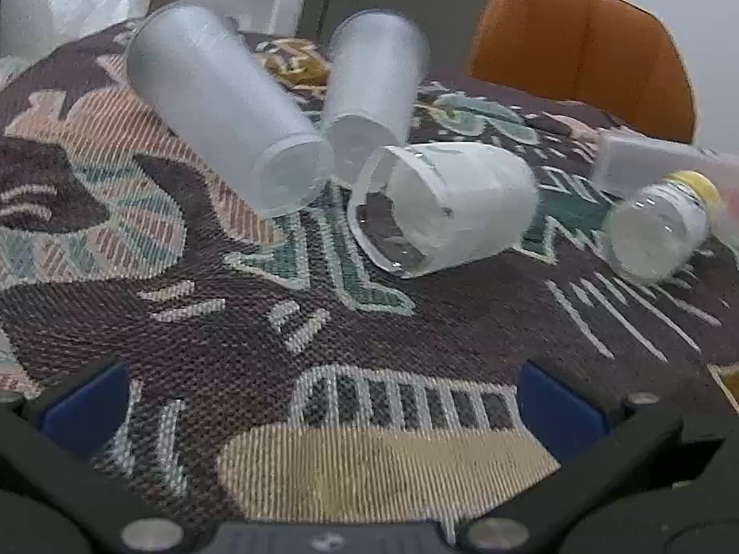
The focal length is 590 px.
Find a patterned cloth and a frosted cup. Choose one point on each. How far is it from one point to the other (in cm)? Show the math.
Patterned cloth: at (299, 381), depth ≈ 24.0 cm
Frosted cup: at (189, 63), depth ≈ 34.7 cm
Offset in the image plane ≈ 17.9 cm
Depth offset = 34.7 - 24.0 = 10.7 cm
Distance = √(offset in the image plane² + depth offset²) = √(17.9² + 10.7²) = 20.9 cm
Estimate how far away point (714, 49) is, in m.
1.17
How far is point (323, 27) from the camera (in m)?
1.85
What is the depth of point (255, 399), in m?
0.23
